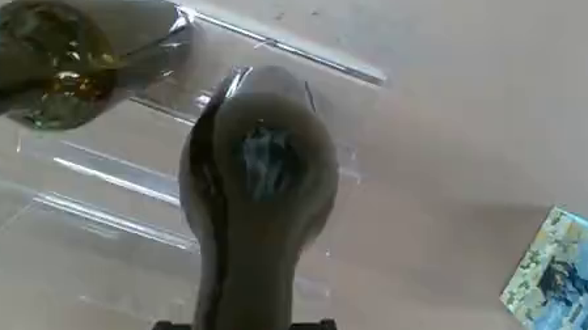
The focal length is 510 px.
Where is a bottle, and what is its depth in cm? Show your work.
Location: (54, 59)
Endpoints: (13, 1), (29, 125)
Apparent size = √((29 - 13)² + (125 - 1)²) = 125 px
Actual size ≈ 6.2 cm
Depth = focal length × actual size / apparent size = 510 × 6.2 / 125 = 25.3 cm
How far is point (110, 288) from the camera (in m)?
0.57
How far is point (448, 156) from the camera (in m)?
0.52
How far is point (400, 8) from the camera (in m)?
0.47
